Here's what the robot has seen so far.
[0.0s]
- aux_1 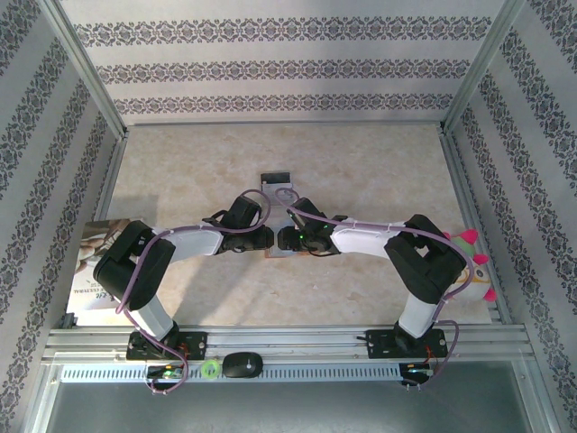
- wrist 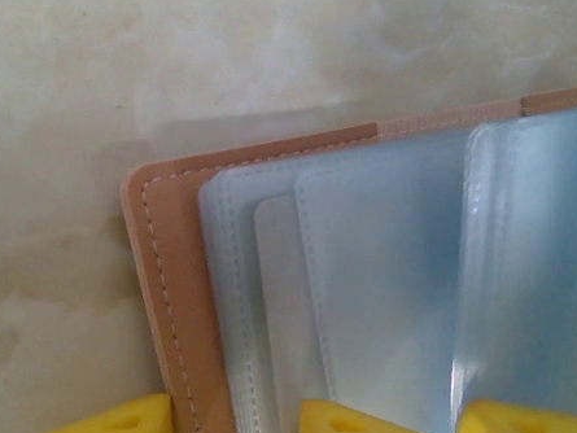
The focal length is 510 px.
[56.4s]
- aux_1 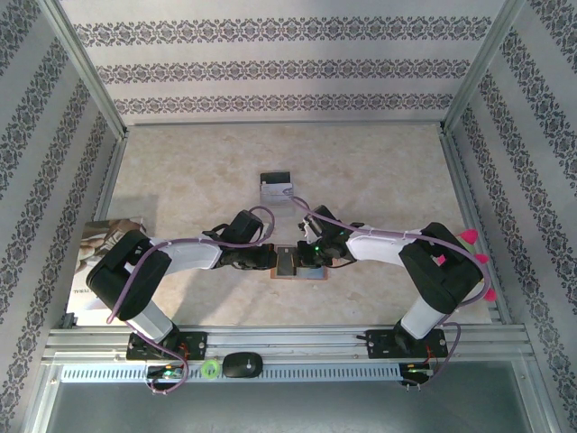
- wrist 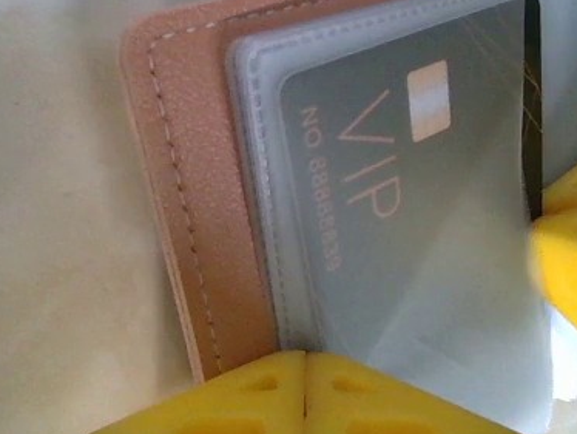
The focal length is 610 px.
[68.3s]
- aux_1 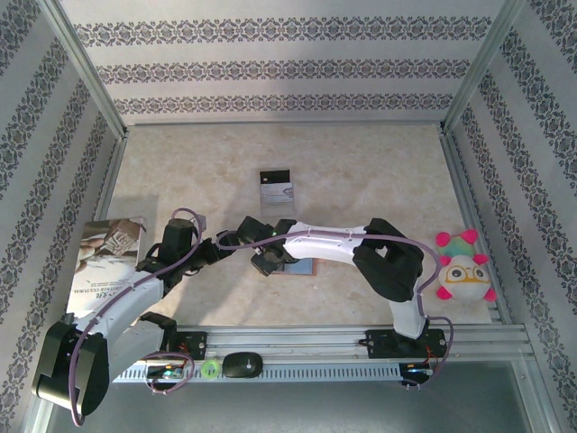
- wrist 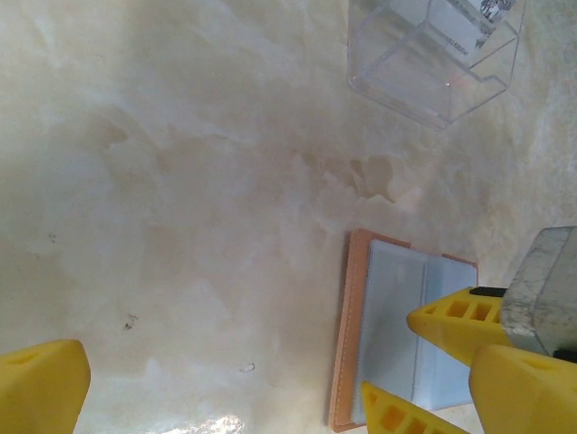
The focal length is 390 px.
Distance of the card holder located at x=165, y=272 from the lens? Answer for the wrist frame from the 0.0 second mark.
Roughly 0.088 m.
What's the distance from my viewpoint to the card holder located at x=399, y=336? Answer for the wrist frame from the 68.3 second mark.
Roughly 0.222 m.
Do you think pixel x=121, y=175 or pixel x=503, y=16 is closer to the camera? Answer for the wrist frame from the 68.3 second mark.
Pixel x=121, y=175.
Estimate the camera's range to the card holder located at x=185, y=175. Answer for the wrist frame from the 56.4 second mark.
Roughly 0.077 m.
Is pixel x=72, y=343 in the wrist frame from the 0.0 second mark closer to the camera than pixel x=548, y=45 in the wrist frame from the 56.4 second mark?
Yes.
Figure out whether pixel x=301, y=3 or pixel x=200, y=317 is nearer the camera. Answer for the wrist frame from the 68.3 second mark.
Pixel x=200, y=317.
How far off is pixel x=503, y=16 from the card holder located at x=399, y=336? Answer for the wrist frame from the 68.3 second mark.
Roughly 0.212 m.
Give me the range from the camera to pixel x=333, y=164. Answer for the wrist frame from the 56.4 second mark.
Roughly 0.084 m.
